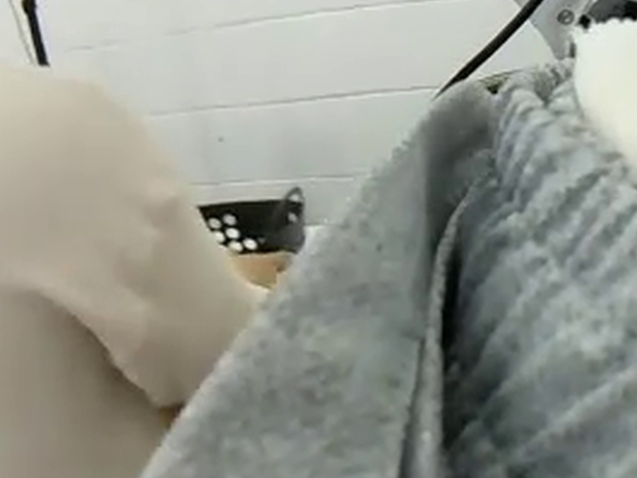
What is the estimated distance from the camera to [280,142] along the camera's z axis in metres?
1.995

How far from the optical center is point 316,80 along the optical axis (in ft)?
6.242

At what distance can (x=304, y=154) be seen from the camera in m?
1.986

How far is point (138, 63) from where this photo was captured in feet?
6.714

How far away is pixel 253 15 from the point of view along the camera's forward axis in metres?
1.898

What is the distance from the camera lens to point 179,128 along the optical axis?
2077 millimetres

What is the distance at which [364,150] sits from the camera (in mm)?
1926

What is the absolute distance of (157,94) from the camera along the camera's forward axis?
6.761ft
